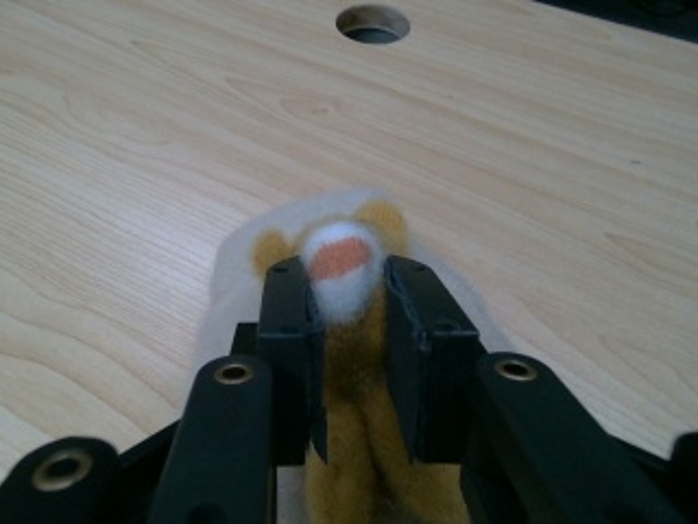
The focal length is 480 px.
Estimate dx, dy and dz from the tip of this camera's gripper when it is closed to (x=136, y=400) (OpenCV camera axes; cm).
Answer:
(-7.7, 4.5, 5.5)

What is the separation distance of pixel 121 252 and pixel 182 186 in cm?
4.5

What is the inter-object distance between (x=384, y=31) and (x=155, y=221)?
214mm

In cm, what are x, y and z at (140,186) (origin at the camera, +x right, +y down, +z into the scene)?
(-10.3, -3.7, 22.5)

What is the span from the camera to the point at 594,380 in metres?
0.191

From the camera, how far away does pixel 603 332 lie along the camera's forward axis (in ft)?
0.665

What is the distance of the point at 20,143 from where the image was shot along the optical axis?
0.769 feet

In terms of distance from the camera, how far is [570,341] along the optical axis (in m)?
0.199

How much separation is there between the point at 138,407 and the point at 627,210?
0.237m

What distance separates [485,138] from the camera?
10.35 inches

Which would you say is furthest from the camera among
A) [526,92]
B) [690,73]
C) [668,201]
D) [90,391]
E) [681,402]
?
[690,73]

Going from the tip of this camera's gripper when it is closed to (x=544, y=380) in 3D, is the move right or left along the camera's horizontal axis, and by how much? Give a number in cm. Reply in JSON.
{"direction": "right", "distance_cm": 2.9}

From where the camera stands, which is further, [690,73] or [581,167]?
[690,73]

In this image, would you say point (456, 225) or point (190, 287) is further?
point (456, 225)

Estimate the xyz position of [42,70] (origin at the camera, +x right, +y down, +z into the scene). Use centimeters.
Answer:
(-18.5, -11.6, 26.9)

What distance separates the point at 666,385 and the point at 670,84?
0.203m

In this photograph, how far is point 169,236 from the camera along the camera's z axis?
210 mm

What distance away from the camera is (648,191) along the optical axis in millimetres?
251

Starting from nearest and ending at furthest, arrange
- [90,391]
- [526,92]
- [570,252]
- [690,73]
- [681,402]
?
[90,391] → [681,402] → [570,252] → [526,92] → [690,73]

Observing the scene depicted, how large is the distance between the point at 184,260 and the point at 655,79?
0.977 ft

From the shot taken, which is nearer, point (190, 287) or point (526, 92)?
point (190, 287)

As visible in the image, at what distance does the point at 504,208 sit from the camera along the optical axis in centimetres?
23.6

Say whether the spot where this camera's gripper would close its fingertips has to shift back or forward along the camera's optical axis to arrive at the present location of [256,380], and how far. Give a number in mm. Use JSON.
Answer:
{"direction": "back", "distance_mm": 47}

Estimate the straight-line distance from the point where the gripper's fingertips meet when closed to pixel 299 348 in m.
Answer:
0.041

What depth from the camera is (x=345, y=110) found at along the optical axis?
0.268m

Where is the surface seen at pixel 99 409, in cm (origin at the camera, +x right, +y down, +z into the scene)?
(-9.1, 5.4, 16.5)

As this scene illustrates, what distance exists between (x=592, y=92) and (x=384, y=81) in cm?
12.2
